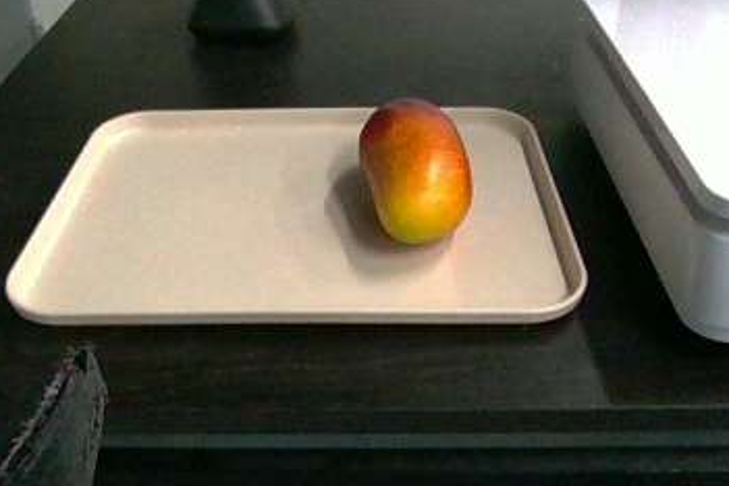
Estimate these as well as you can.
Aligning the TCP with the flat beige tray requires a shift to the left.
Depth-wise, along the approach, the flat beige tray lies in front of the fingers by 31.3cm.
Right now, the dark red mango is 35.1cm from the gripper tips.
